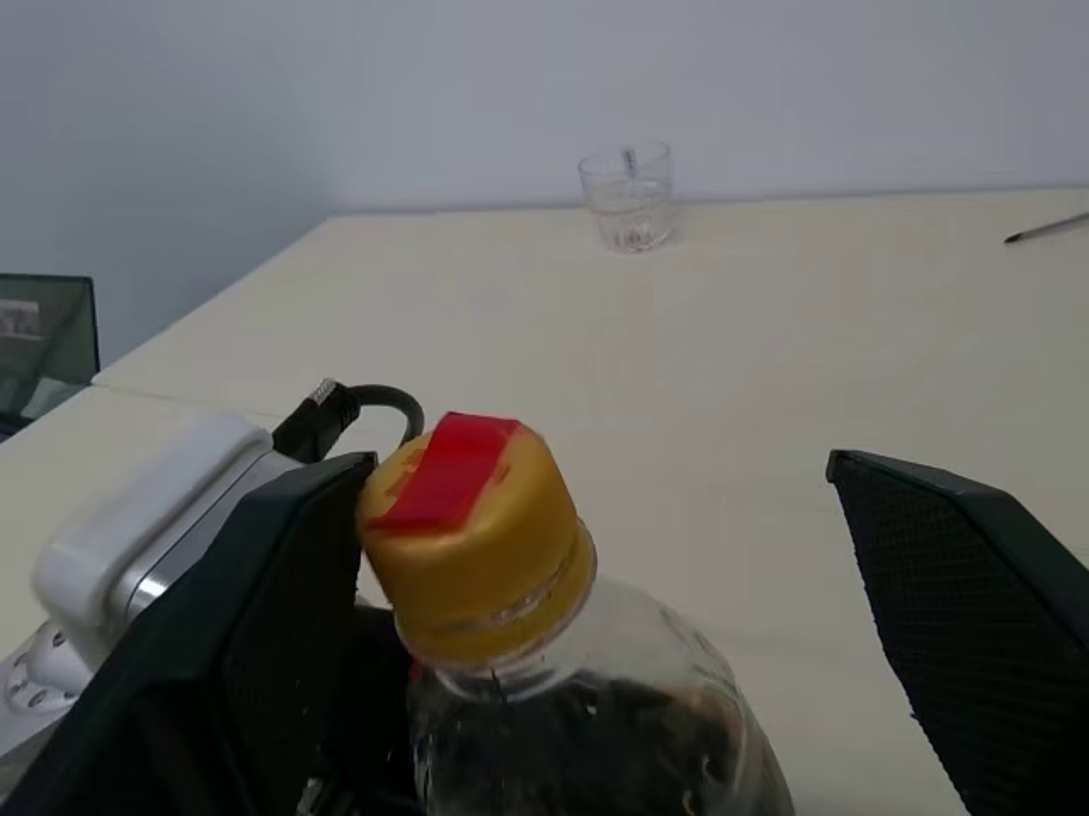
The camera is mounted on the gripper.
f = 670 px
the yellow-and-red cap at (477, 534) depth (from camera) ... 0.081 meters
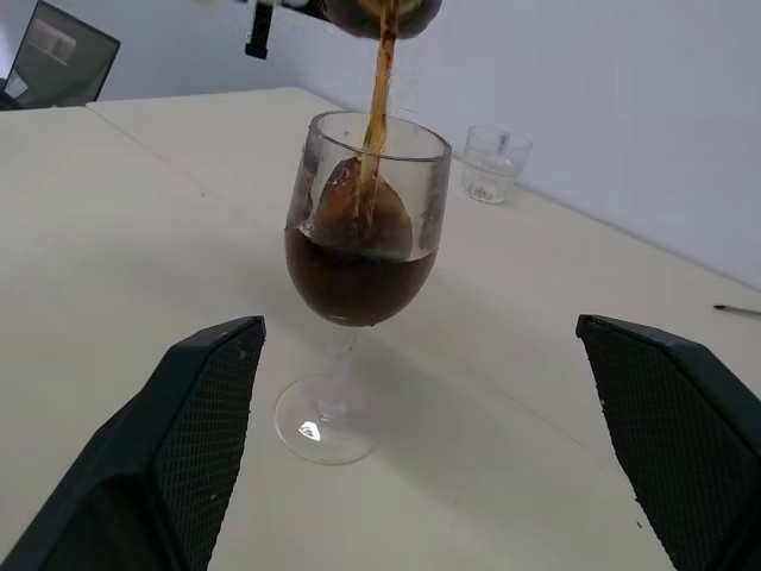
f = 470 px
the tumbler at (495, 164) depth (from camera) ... 0.582 meters
